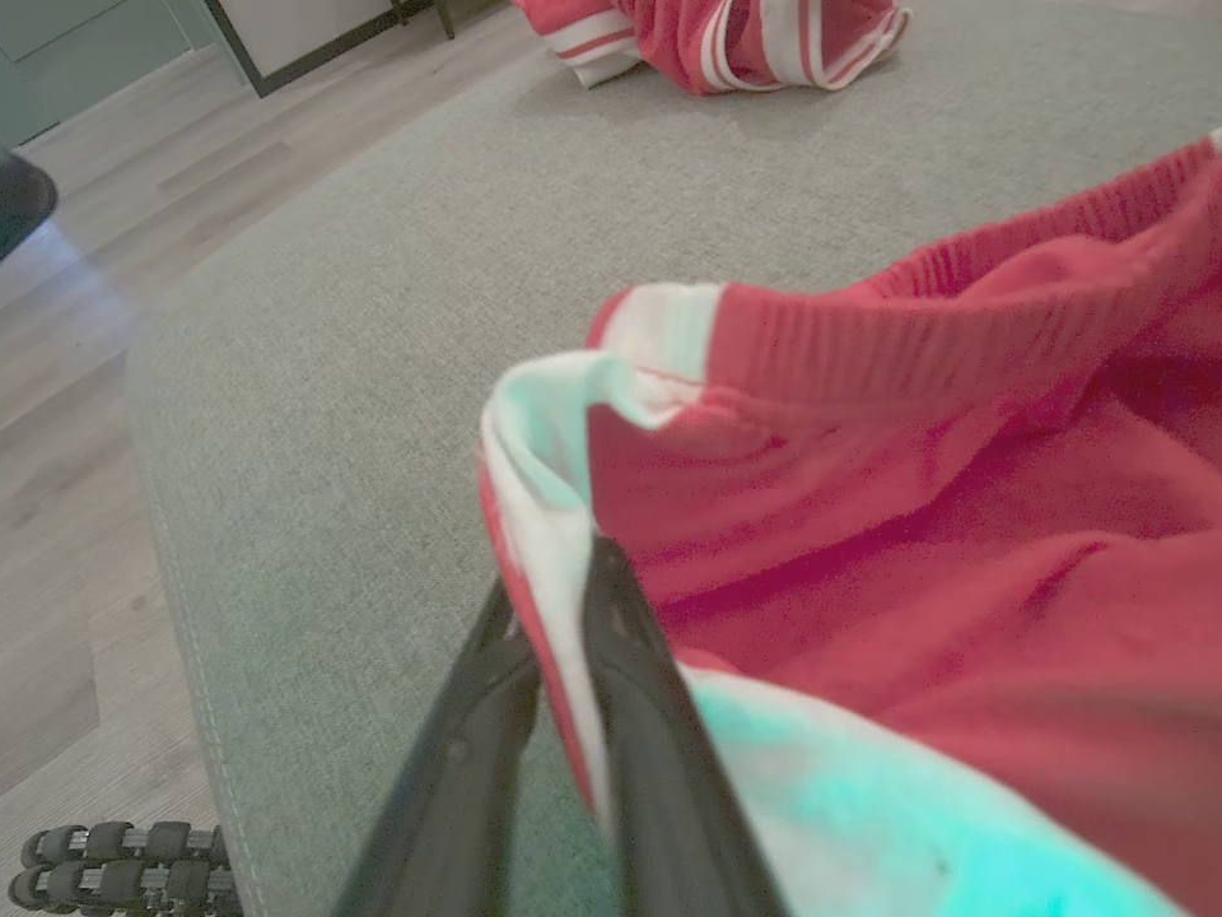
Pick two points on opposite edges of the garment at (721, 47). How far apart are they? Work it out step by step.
Real span: about 15.6 cm
Opposite edges: (550, 47), (894, 47)
Span in the image = 894 - 550 = 344 px
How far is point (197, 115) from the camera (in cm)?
184.2
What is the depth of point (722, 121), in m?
0.255
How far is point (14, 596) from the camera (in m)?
0.785
